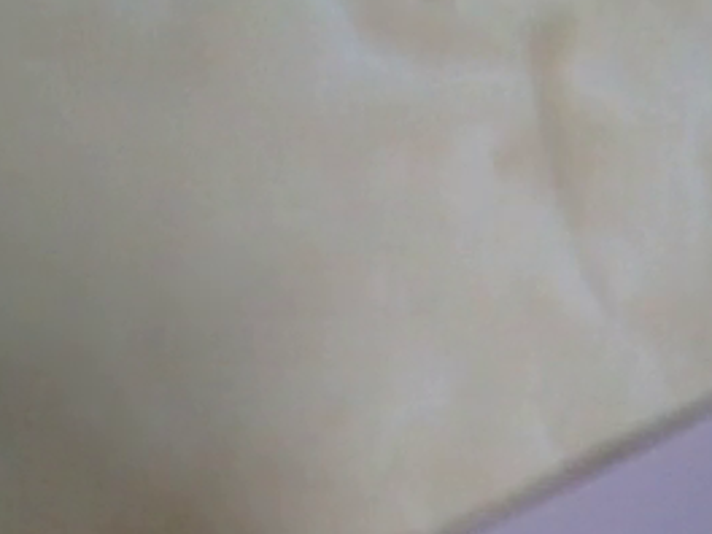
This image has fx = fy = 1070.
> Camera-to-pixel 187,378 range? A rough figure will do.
about 85mm
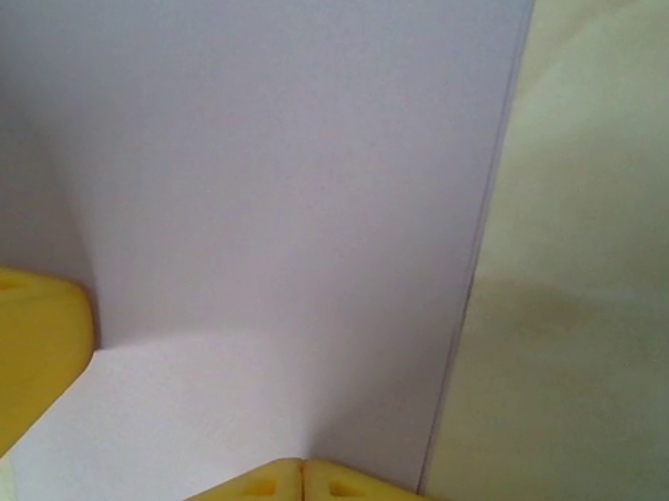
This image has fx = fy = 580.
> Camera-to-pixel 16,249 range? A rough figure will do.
about 116mm
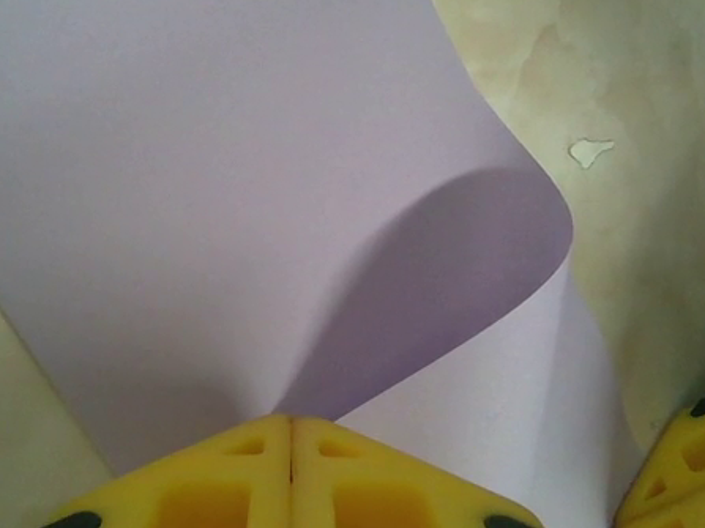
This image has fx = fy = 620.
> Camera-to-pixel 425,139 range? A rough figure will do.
about 124mm
